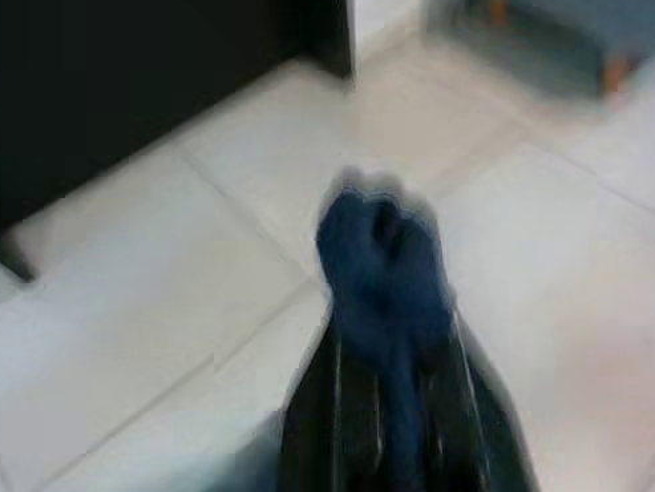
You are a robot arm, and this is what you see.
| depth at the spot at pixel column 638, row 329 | 87.9 centimeters |
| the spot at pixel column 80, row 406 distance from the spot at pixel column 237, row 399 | 25.1 centimeters |
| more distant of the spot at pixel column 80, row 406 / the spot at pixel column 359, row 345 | the spot at pixel column 80, row 406 |
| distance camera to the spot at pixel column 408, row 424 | 7.0 centimeters |
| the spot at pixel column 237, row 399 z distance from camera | 86.3 centimeters |
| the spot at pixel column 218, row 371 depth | 88.5 centimeters |
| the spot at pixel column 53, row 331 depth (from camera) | 93.4 centimeters |
